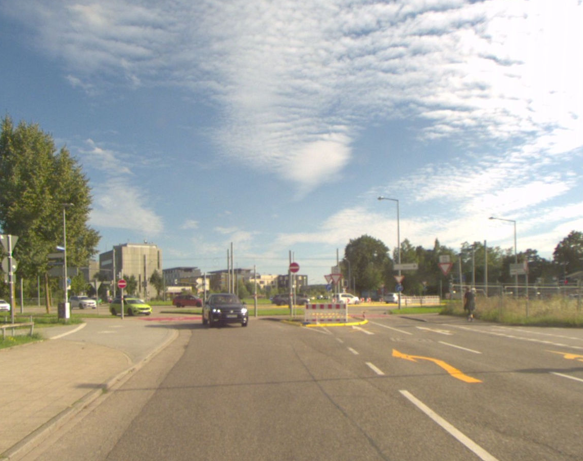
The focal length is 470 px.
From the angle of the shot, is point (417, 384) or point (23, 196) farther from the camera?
point (23, 196)

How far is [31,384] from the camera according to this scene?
7.97m

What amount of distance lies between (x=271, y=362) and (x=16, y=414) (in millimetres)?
6248

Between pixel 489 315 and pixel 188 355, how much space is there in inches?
717

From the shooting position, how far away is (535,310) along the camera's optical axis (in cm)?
2549

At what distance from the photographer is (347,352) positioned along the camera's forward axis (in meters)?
12.4

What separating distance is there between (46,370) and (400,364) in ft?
26.0

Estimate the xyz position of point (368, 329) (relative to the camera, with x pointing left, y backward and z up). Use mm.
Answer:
(-3405, -21377, -4593)

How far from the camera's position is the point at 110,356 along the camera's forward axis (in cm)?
1207

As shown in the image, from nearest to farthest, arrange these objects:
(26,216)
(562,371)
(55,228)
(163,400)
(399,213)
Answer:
1. (163,400)
2. (562,371)
3. (26,216)
4. (55,228)
5. (399,213)

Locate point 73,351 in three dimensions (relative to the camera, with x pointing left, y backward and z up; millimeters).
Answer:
(6559, -12967, -3582)

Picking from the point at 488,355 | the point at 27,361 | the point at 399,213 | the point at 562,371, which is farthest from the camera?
the point at 399,213

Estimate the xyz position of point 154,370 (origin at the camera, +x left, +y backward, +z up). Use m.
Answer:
(3.18, -10.07, -3.20)

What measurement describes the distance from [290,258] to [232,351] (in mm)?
19748

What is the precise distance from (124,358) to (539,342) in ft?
43.8

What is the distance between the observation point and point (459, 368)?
975 cm

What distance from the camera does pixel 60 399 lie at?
268 inches

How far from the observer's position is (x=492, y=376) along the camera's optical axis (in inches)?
346

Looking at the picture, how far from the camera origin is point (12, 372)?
361 inches

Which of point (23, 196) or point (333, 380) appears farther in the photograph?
point (23, 196)

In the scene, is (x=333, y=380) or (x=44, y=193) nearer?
(x=333, y=380)

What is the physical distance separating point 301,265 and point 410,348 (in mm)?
13408

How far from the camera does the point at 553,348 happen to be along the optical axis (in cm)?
1393
